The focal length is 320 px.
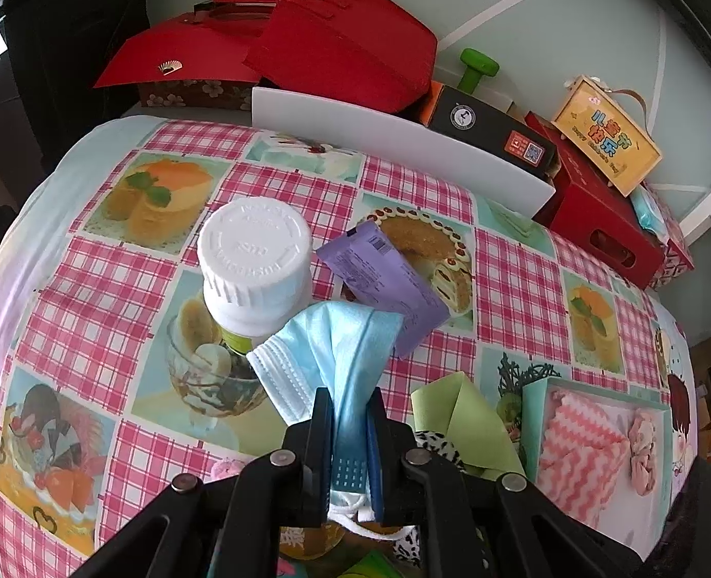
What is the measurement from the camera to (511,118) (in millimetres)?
309

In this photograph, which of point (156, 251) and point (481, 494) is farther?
point (156, 251)

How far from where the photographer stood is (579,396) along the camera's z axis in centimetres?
21.5

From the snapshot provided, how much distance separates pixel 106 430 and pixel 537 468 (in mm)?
318

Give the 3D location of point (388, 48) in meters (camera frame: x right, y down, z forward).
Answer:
(0.042, -0.297, 0.302)

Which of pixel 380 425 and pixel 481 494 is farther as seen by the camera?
pixel 380 425

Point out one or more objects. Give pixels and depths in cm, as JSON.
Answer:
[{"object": "mask", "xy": [330, 344], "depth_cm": 12.1}]

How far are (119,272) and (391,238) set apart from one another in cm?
23.3

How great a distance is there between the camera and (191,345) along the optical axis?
195 millimetres

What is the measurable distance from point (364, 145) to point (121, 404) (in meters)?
0.363

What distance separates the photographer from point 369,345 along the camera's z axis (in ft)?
0.356

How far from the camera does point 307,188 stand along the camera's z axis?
0.280 metres

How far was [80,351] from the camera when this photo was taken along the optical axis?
0.164 metres

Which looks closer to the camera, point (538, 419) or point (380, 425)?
point (380, 425)

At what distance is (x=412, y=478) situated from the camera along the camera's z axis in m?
0.069

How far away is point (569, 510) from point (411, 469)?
225mm

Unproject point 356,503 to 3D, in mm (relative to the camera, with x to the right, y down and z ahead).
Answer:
(1, 84, 103)

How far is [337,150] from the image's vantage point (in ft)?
1.038
